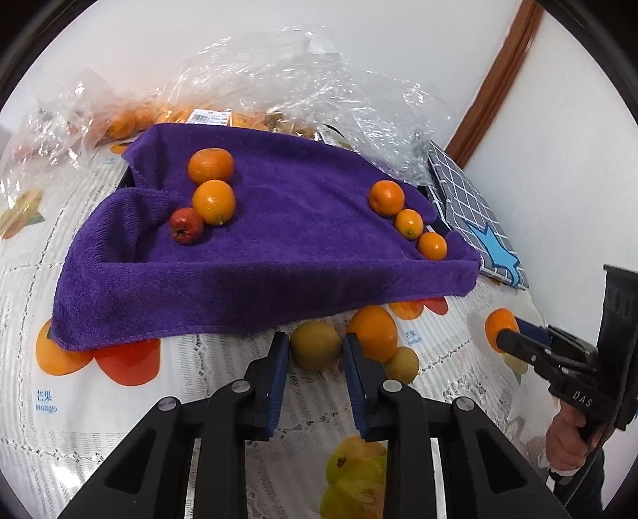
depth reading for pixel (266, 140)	24.8 centimeters.
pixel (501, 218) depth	50.6 centimeters.
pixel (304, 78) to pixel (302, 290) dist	35.9 centimeters.
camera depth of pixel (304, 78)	29.3 centimeters.
